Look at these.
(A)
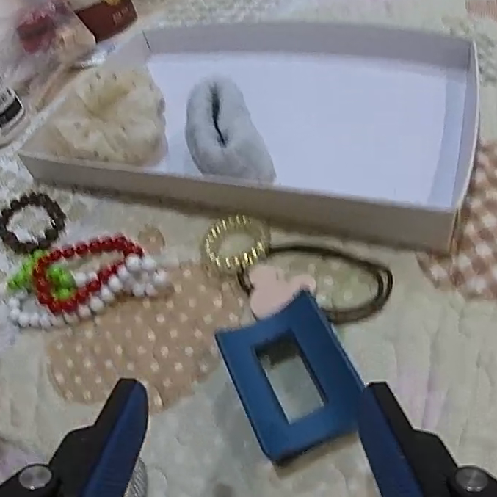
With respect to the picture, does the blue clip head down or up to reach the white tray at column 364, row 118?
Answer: Up
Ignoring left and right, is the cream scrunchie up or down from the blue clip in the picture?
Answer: Up
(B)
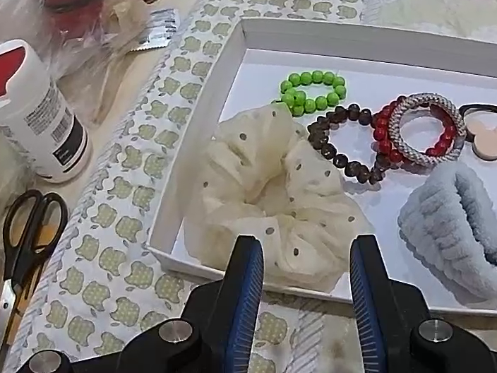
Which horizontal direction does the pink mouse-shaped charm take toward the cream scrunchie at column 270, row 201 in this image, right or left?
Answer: Left
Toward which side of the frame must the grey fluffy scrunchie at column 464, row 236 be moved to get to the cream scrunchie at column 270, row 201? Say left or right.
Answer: Left
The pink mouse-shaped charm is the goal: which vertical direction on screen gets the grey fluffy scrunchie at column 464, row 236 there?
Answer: Up
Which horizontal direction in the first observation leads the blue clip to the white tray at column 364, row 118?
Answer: Right
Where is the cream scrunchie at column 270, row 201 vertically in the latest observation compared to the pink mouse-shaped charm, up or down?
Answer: Down
